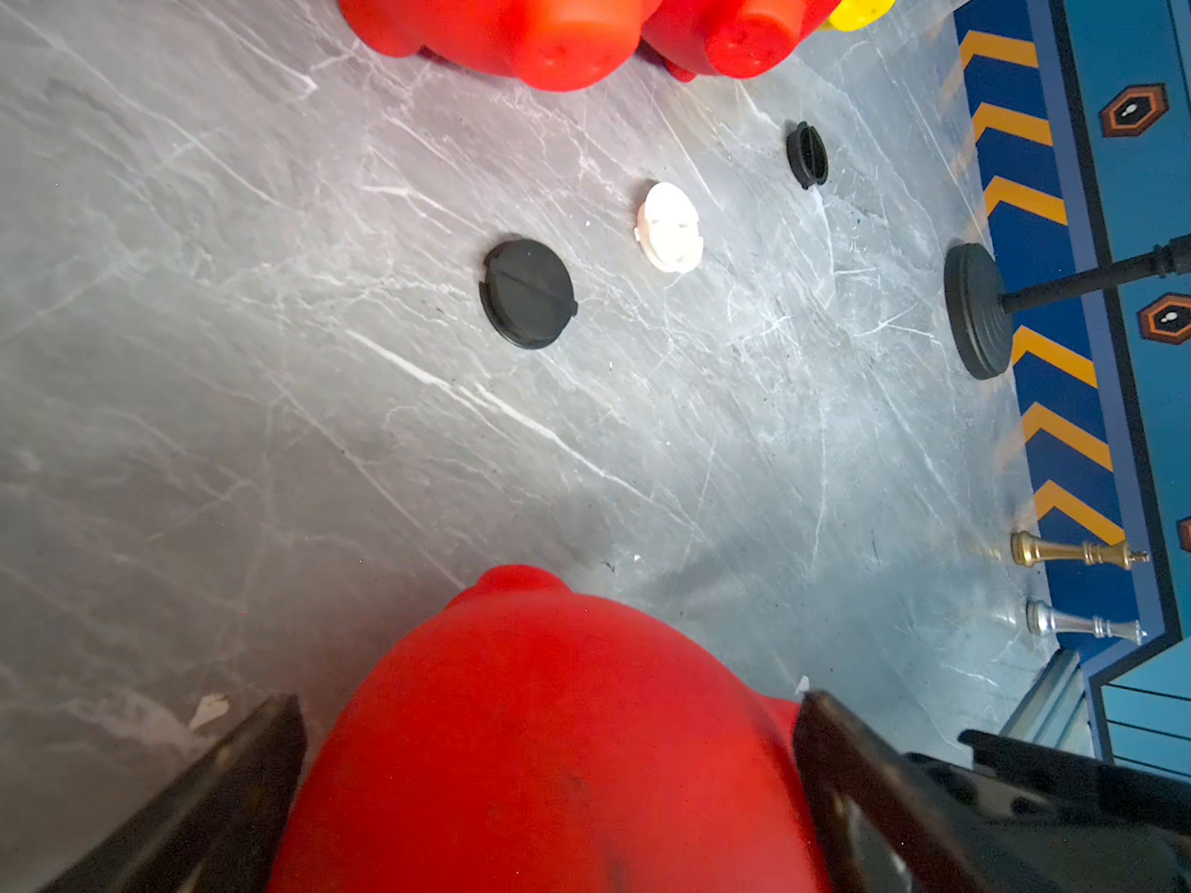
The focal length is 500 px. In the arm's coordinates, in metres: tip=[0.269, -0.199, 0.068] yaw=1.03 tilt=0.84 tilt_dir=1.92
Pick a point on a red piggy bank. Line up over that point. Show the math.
Red piggy bank: at (560, 45)
Where the gripper would land: (553, 721)
Error right in the picture ~ 0.006 m
Error up in the picture ~ 0.144 m
Picture right, in the arm's axes = (cos(yaw), sin(yaw)) = (cos(1.03), sin(1.03)) = (0.515, 0.857)
Picture up, in the arm's axes = (-sin(yaw), cos(yaw)) = (-0.857, 0.515)
Move = error right * picture right + error up * picture up = 0.006 * (0.515, 0.857) + 0.144 * (-0.857, 0.515) = (-0.120, 0.079) m
Goal = tip + move = (0.269, -0.199) + (-0.120, 0.079) = (0.149, -0.120) m
Distance to move = sqrt((-0.120)**2 + 0.079**2) = 0.144 m
Lined up before moving (within 0.02 m)? 0.144 >= 0.02, so no
